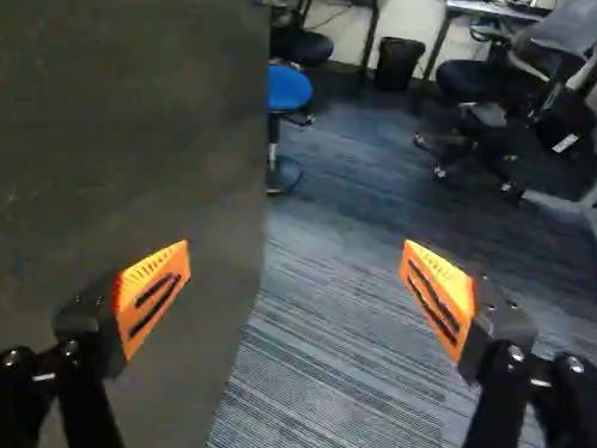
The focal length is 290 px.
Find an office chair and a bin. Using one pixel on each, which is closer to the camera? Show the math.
Office chair: pixel (565, 28), depth ≈ 133.6 cm
Bin: pixel (397, 62), depth ≈ 248.0 cm
Compare the depths: 133.6 < 248.0
Answer: office chair
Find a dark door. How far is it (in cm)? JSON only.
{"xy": [75, 113], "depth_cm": 18.2}
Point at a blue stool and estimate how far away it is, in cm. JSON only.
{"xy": [288, 91], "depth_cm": 120.8}
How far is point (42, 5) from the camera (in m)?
0.147
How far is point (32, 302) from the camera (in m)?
0.179
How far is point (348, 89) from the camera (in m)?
2.598
